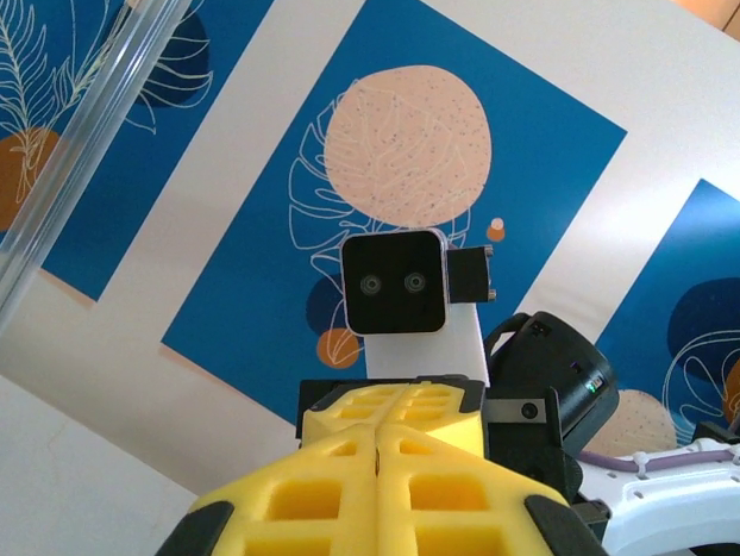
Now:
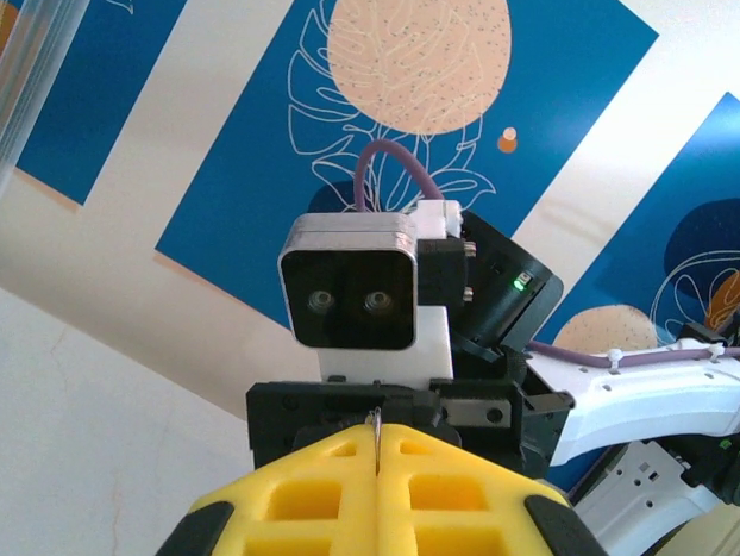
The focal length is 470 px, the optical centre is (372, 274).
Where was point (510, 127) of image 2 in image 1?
[498, 218]
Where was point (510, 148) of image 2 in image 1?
[499, 237]
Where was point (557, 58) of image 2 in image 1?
[535, 155]
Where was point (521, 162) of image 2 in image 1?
[511, 250]
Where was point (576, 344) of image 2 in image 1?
hidden
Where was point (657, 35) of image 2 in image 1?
[625, 132]
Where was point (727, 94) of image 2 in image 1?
[701, 180]
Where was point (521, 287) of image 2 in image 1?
moved
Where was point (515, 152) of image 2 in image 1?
[504, 241]
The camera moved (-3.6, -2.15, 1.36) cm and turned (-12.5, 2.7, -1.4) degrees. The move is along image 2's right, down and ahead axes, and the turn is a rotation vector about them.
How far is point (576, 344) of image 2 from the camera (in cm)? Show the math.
In image 1: hidden, so can't triangulate
Depth: about 72.1 cm
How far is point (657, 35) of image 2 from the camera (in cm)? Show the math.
In image 1: (625, 132)
Lens distortion: small
Corrected for the turn = (625, 132) rotated by (12.5, -2.7, 1.4) degrees = (624, 22)
Disparity in x = 624 - 657 = -33 px
Pixels from centre = 624 - 372 = 252 px
Depth = (focal length * move right - pixels from centre * move ahead) / disparity = (470 * (-3.6) - 252 * 1.36) / (-33) = (-1692 - 342.72) / (-33) = -2034.72 / (-33) = 61.7 cm
